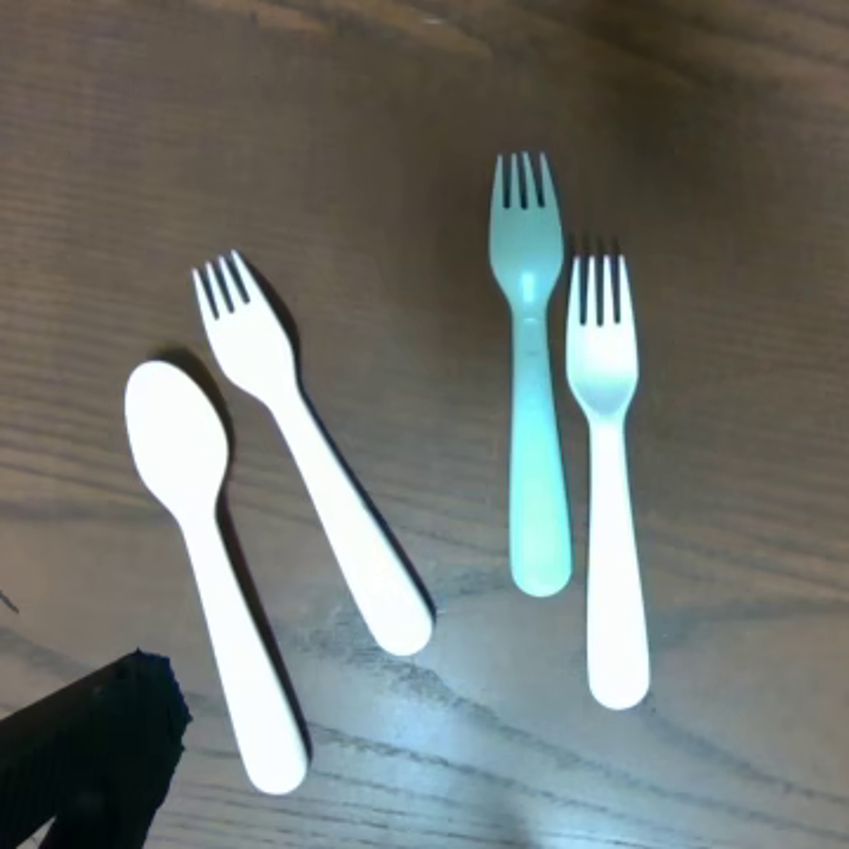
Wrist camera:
- Someone meant to say 'the left one' of the white fork at (x=248, y=338) and the mint fork at (x=527, y=251), as the camera sees them, but said 'the right one' by mistake. Which did they intend, the white fork at (x=248, y=338) or the mint fork at (x=527, y=251)?
a) the mint fork b) the white fork
- b
- Which side of the mint fork at (x=527, y=251) is the midpoint between the mint fork at (x=527, y=251) and the white fork at (x=248, y=338), left or right?
a) right b) left
- b
